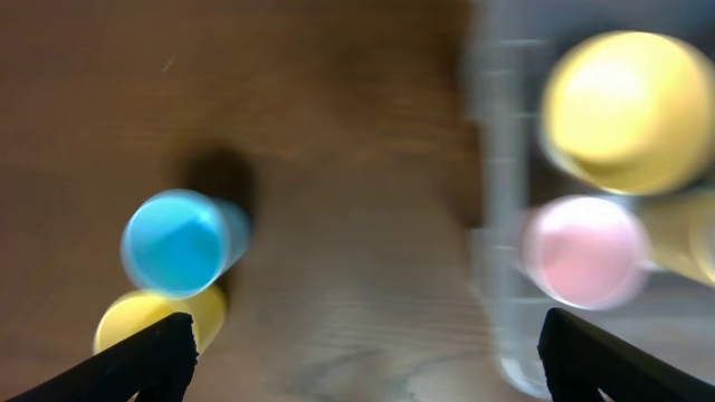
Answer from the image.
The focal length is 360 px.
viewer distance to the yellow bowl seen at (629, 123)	307 millimeters
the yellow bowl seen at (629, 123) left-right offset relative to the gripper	231 millimeters right
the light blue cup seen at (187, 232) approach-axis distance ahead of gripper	200 millimeters
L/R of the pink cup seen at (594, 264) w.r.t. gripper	right
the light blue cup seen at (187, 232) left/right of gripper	left
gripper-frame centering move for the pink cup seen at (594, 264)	154 millimeters right, 68 millimeters down
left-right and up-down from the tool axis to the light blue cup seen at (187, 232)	151 millimeters left, 91 millimeters down
